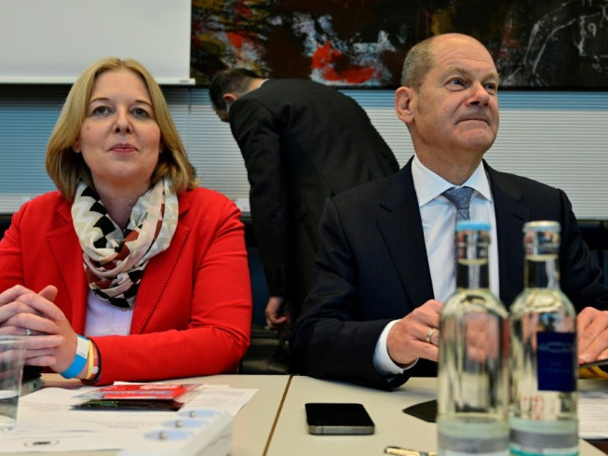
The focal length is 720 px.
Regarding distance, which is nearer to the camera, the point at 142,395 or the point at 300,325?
the point at 142,395

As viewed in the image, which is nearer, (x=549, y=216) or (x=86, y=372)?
(x=86, y=372)

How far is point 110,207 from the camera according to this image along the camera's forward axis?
184 centimetres

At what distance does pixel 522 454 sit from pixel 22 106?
137 inches

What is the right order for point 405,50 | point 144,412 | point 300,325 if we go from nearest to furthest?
1. point 144,412
2. point 300,325
3. point 405,50

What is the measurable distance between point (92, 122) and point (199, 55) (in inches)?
71.9

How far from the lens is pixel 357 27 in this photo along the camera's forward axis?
3458mm

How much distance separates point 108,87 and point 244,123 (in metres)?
0.84

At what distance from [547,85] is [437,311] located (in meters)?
2.61

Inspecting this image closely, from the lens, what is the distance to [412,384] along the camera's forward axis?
131cm

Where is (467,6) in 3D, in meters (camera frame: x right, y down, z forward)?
(0.78, -1.06, 3.45)

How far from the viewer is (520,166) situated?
3558 millimetres

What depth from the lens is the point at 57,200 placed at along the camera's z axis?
5.92ft

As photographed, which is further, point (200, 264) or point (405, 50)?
point (405, 50)

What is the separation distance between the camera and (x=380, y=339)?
1314 mm

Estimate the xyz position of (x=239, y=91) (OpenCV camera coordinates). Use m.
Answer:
(-0.27, -0.58, 3.08)

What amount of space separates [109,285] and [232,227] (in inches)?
13.2

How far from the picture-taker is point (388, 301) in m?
1.58

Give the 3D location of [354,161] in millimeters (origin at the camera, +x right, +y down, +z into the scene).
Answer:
(172, -228, 2479)

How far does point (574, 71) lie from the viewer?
11.2ft

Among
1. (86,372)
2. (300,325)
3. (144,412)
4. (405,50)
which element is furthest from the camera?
(405,50)

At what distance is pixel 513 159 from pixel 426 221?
2023 millimetres

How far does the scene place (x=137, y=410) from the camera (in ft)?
3.36
